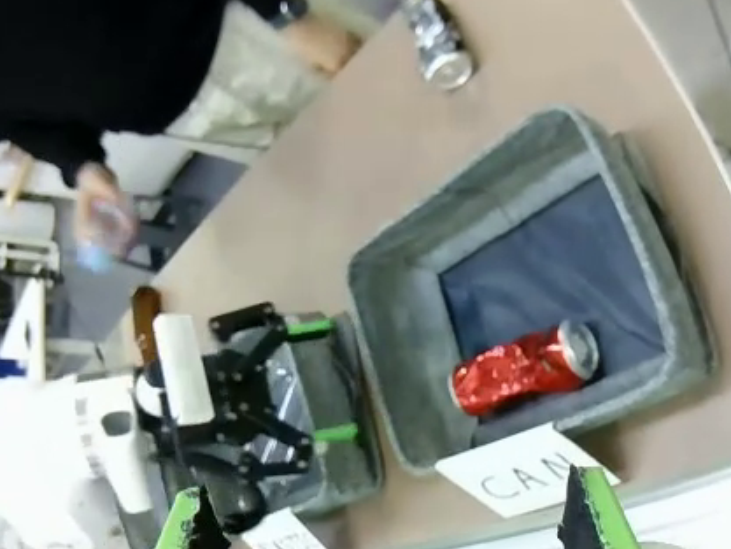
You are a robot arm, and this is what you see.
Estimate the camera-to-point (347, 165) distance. Approximately 0.804 m
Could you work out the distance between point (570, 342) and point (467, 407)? Approximately 0.113 m
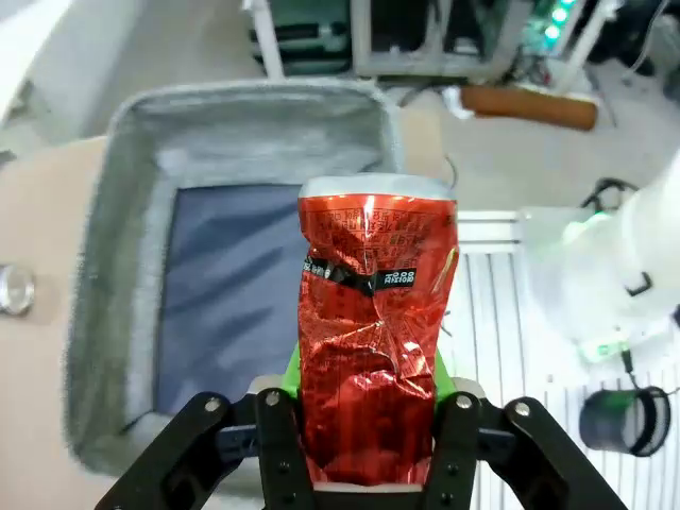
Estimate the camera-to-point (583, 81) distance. Approximately 1.362 m
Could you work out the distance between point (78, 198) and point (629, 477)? Approximately 0.780 m
